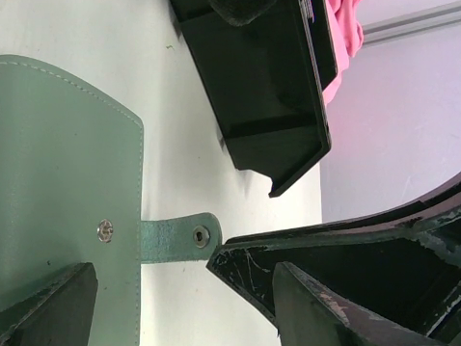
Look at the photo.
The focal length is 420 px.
The forward distance from the fingertips along the approach axis to the sage-green card holder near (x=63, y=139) is 3.4 centimeters.
The remaining forward travel before the fingers are even with the black open-topped box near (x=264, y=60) is 16.5 centimeters.
With respect to the gripper tips, the lateral displacement of the black open-topped box is 5.2 centimeters to the right.
To line the gripper up with the sage-green card holder, it needs to move 4.1 centimeters to the left.
